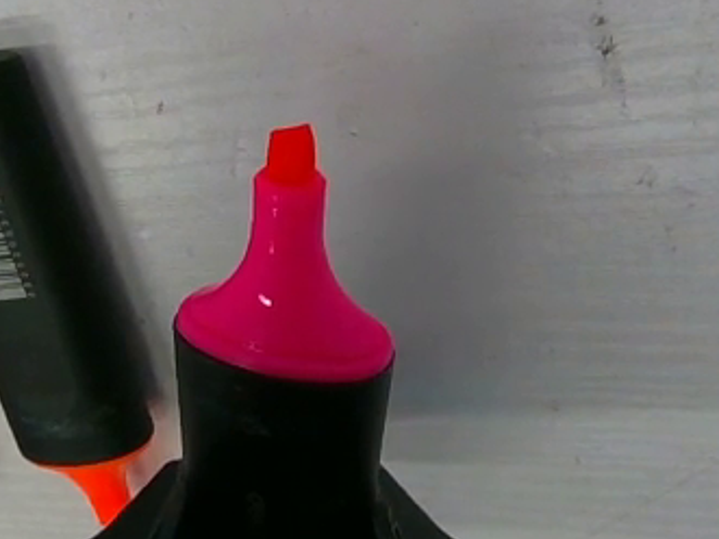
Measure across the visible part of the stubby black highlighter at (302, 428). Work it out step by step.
Physical size ≈ 2.5 cm
Edges: (183, 428), (383, 428)
Apparent size = 383 − 183 = 200 px
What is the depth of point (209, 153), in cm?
13.7
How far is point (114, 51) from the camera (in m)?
0.130
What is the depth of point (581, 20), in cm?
11.6
